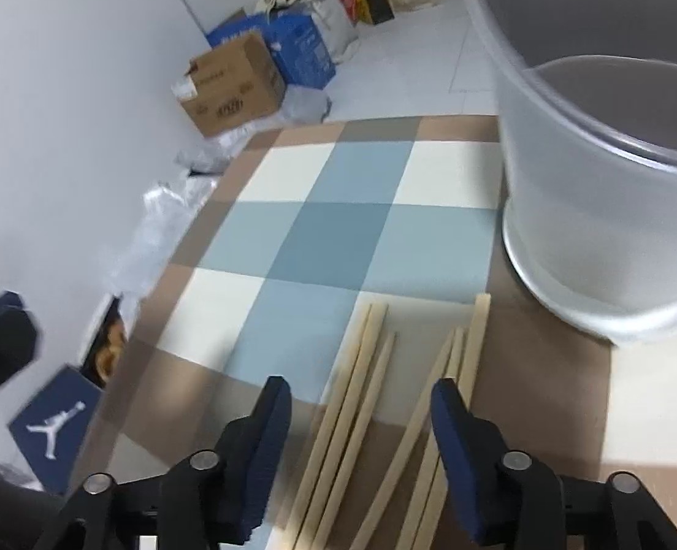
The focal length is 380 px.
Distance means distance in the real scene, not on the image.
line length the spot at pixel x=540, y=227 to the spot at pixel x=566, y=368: 6 cm
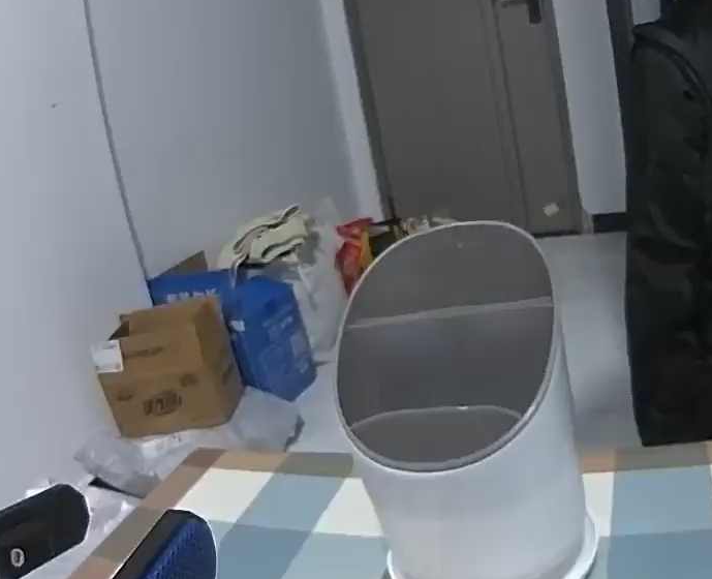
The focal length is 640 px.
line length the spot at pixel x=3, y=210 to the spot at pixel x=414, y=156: 185 cm
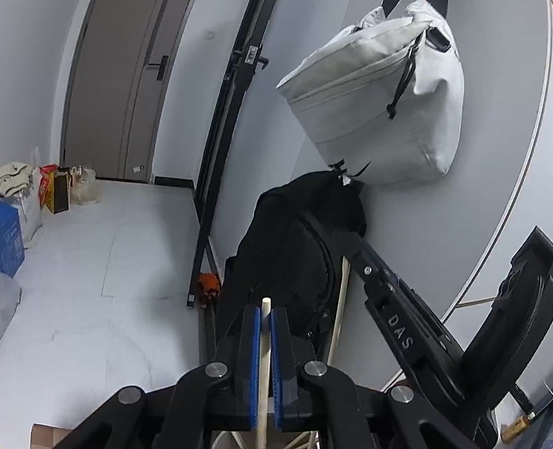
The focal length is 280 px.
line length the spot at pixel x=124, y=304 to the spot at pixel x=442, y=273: 109 cm
